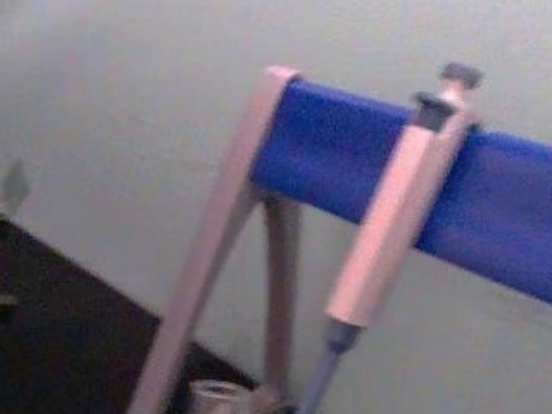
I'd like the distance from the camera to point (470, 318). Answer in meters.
0.470 m
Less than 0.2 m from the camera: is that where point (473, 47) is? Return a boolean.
false
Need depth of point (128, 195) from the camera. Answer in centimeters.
71.2 cm
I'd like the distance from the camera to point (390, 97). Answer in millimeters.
504 mm
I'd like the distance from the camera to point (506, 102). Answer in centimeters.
44.8 cm
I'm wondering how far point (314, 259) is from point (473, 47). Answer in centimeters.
19.8 cm
